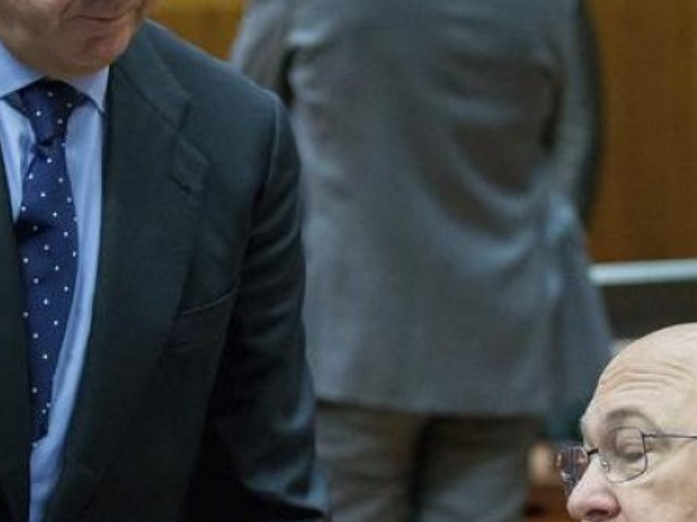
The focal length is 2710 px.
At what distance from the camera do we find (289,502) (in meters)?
2.48

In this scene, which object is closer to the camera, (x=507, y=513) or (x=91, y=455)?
(x=91, y=455)

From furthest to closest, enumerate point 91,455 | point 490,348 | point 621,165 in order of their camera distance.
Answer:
point 621,165, point 490,348, point 91,455

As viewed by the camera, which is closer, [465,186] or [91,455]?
[91,455]

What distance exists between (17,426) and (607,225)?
5707 mm

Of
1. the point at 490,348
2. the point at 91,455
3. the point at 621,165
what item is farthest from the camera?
the point at 621,165

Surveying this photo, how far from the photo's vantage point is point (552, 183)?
453 centimetres

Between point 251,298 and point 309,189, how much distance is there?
1930 mm

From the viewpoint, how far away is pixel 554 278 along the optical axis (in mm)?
4468

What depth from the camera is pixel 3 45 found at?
232 cm

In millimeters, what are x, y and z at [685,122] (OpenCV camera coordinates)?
(987, -407, 7954)

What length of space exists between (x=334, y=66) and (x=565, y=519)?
0.87m

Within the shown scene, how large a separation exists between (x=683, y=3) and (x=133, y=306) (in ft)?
19.0

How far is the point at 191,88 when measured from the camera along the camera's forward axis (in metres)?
2.43

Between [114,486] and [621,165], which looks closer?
[114,486]

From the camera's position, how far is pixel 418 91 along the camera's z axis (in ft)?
14.1

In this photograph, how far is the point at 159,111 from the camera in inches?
94.0

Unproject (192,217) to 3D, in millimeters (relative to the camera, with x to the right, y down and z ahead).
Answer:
(-136, -38, 2364)

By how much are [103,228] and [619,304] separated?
262cm

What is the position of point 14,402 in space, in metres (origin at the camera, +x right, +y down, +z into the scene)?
(-0.28, 0.12, 2.27)

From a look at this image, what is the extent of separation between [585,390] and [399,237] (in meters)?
0.43

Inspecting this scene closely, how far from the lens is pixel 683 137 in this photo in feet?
26.1

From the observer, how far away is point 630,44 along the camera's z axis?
25.9ft
